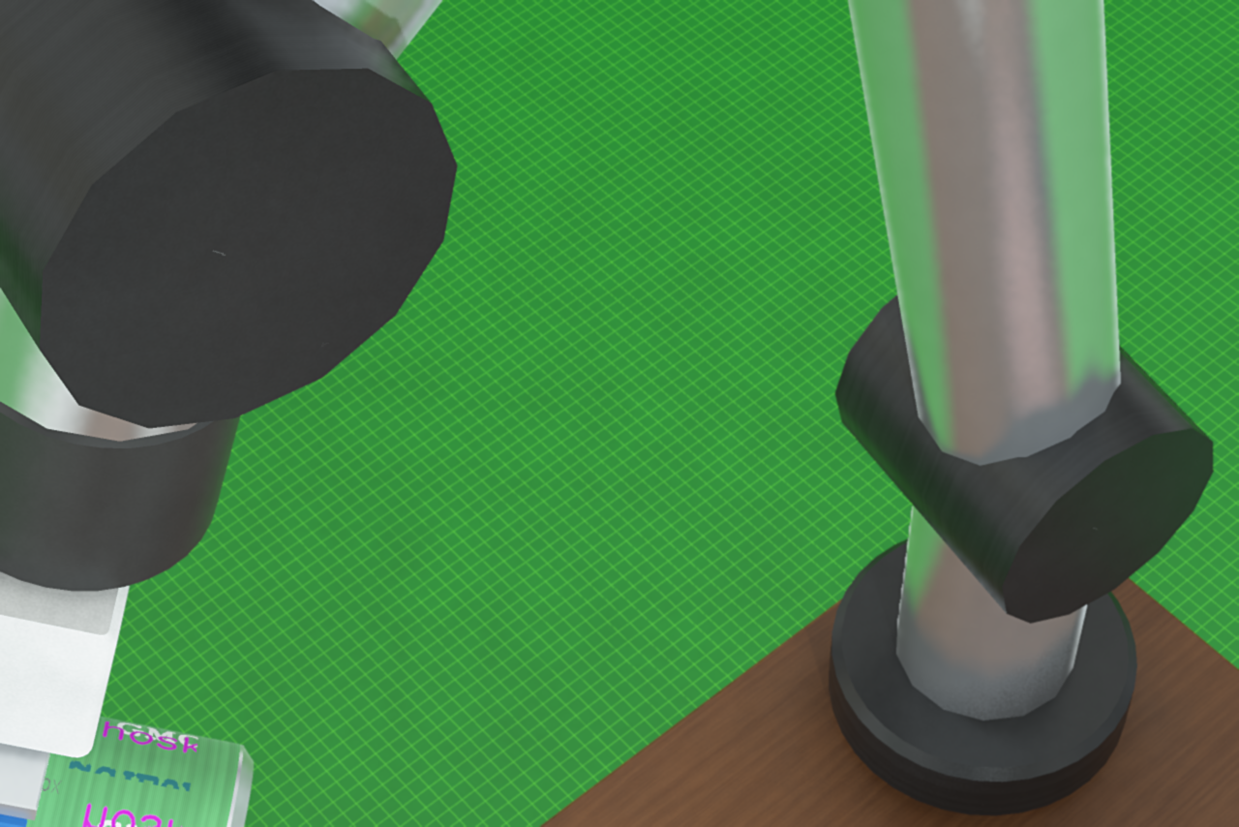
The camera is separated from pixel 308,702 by 1.98m.
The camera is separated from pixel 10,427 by 0.59m.
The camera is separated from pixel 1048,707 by 1.05m.
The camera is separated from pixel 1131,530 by 0.94m.
